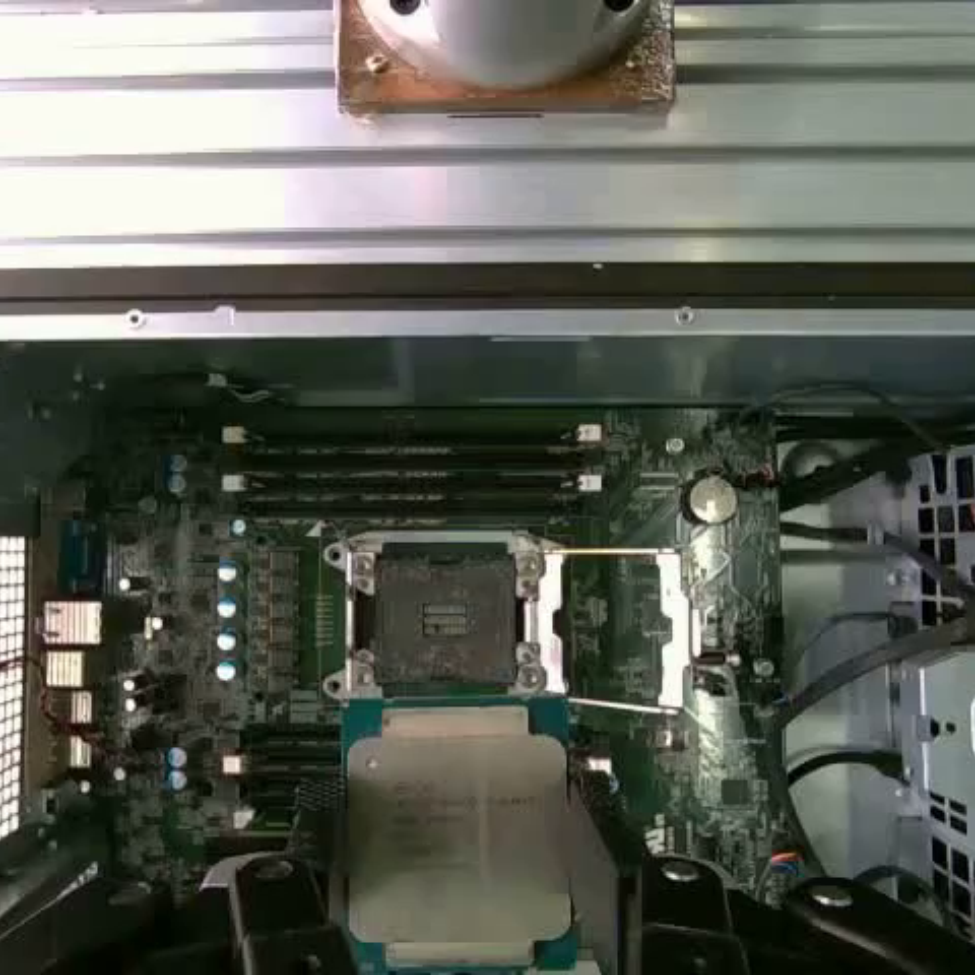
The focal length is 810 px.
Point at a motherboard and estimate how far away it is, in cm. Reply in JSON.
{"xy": [218, 529], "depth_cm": 34.7}
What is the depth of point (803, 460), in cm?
36.1
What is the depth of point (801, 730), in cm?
35.1
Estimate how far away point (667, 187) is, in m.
0.371
